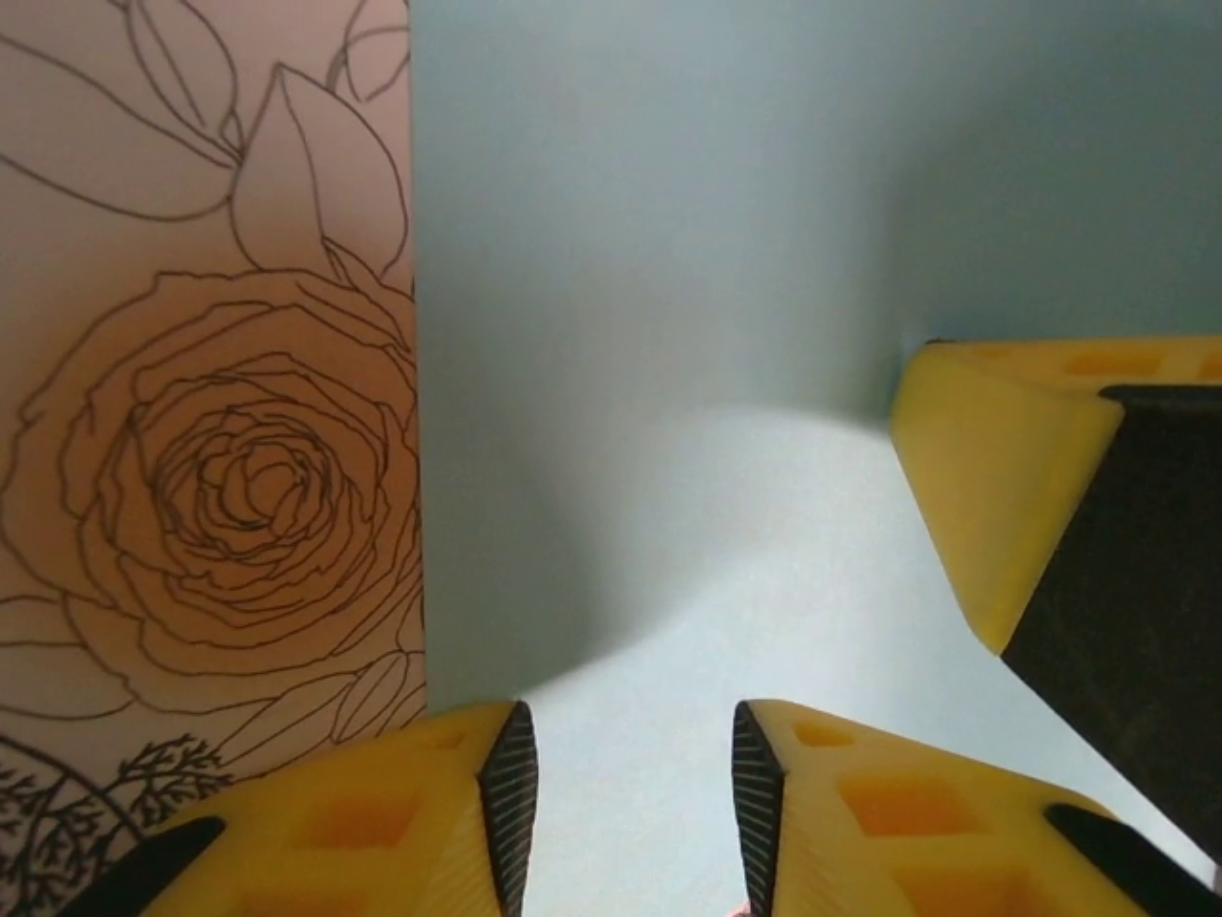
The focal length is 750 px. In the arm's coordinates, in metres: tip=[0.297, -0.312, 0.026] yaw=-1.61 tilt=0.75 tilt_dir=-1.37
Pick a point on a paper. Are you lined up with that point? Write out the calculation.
Paper: at (210, 491)
Going straight down, the gripper lands at: (580, 697)
Offset right in the picture ≈ -0.040 m
Offset up in the picture ≈ 0.039 m
Picture right, in the arm's axes = (cos(yaw), sin(yaw)) = (cos(-1.61), sin(-1.61)) = (-0.039, -0.999)
Picture up, in the arm's axes = (-sin(yaw), cos(yaw)) = (0.999, -0.039)
Move = offset right × picture right + offset up × picture up = -0.040 × (-0.039, -0.999) + 0.039 × (0.999, -0.039) = (0.041, 0.038) m
Goal = tip + move = (0.297, -0.312) + (0.041, 0.038) = (0.338, -0.274) m
Length of the move = √(0.041² + 0.038²) = 0.056 m
Lined up (within 0.02 m)? 0.056 ≥ 0.02, so no
